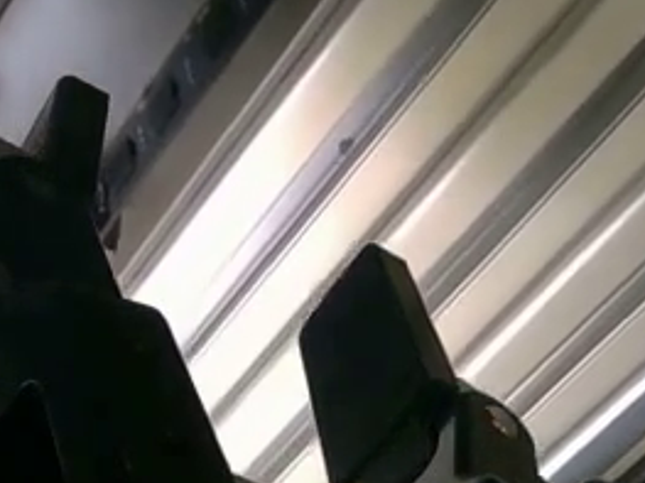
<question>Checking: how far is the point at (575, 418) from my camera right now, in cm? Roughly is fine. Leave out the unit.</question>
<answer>26</answer>
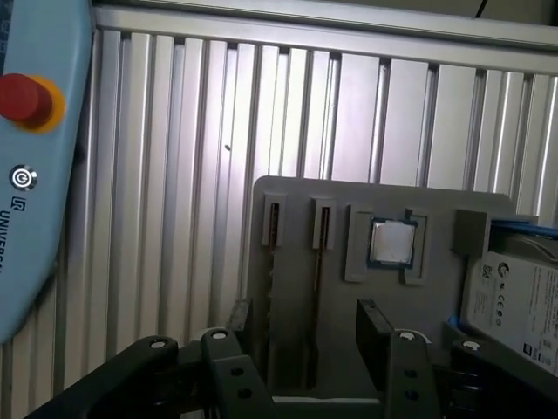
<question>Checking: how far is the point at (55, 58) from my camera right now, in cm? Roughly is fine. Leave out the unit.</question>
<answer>22</answer>
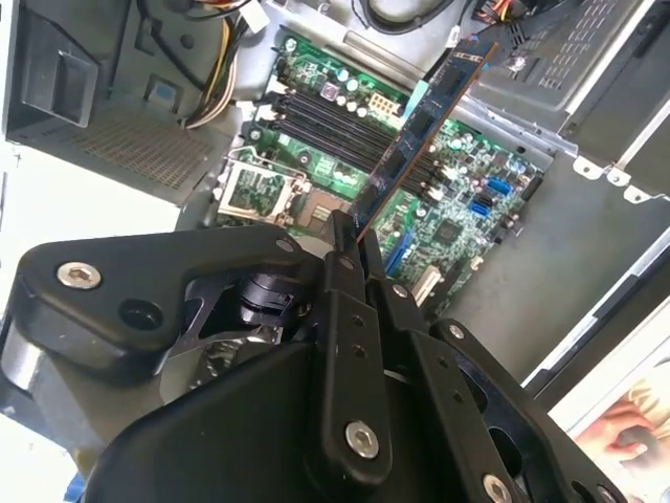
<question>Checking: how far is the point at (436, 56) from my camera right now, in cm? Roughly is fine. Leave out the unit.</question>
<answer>32</answer>
